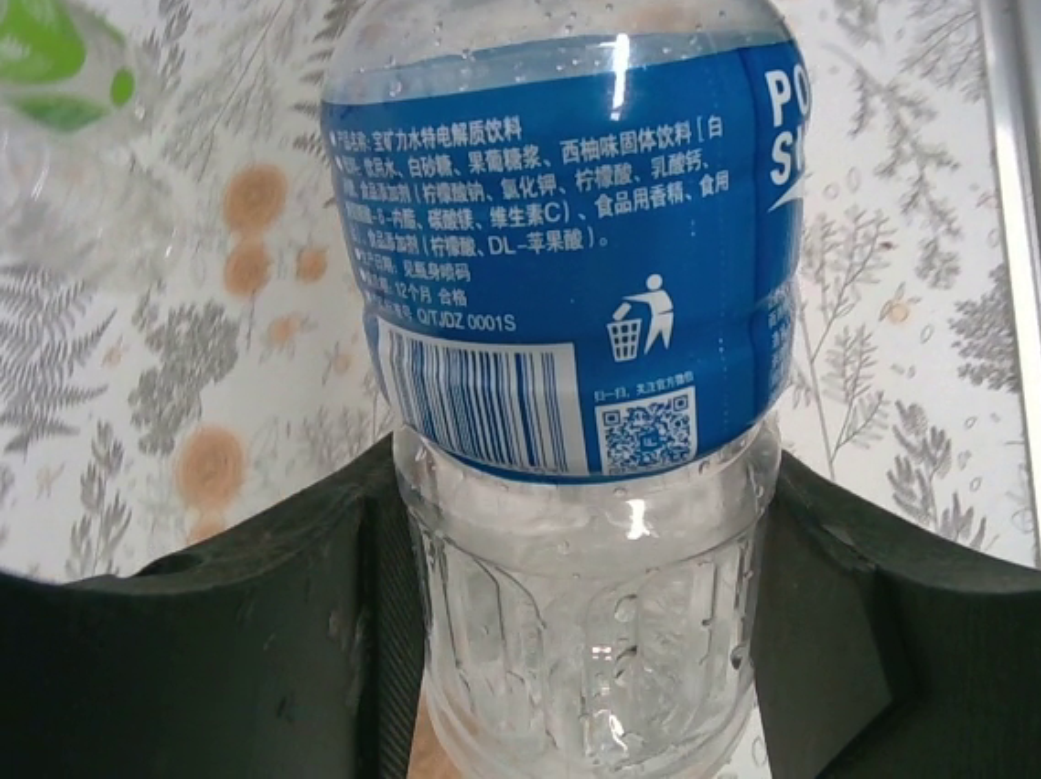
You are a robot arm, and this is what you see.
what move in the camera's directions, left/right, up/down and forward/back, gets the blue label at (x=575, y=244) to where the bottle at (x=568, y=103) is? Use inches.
0.0 left, 0.5 up and 0.2 back
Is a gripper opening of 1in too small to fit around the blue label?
Yes
